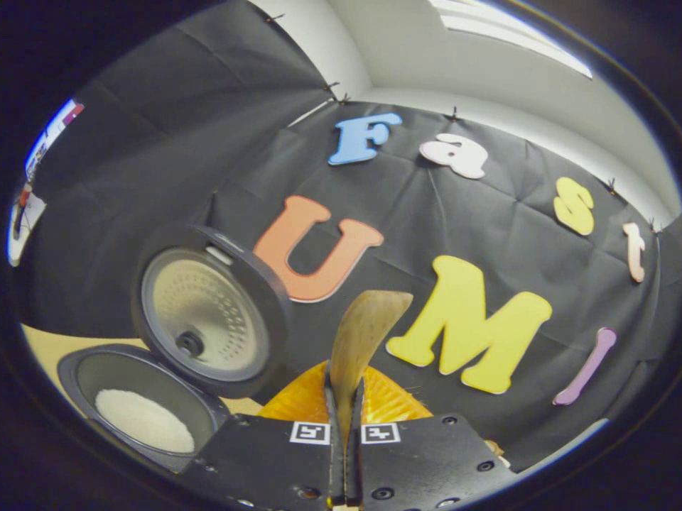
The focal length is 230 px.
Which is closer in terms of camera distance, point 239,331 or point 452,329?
point 239,331

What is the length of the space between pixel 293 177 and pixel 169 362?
0.743 meters

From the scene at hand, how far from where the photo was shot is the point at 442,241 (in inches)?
22.00

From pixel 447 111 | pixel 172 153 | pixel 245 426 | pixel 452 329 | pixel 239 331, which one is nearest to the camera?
pixel 245 426

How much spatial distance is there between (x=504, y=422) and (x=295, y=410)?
0.588 m

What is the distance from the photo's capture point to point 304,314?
0.542m

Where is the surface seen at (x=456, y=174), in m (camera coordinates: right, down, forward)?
(0.362, -0.299, 0.642)

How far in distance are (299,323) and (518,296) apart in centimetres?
54.5

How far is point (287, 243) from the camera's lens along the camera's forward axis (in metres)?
0.647

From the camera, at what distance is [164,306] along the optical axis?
0.716ft

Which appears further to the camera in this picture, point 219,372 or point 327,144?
point 327,144

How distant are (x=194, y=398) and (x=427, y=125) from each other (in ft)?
3.780

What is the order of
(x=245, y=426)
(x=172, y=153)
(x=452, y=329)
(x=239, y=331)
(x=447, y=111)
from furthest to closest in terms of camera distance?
(x=447, y=111) → (x=172, y=153) → (x=452, y=329) → (x=239, y=331) → (x=245, y=426)

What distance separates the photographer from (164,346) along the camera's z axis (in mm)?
222

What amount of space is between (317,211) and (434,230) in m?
0.337

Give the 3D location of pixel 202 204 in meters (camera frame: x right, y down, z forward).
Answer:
(-0.429, -0.191, 0.624)

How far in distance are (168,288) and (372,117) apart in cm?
107.1

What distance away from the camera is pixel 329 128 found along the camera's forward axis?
91.9cm

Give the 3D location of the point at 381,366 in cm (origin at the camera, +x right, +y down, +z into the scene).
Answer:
(9.0, 27.5, 45.7)

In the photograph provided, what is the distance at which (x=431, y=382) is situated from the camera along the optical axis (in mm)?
413

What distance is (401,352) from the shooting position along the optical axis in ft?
1.521

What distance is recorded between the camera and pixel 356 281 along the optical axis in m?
0.560
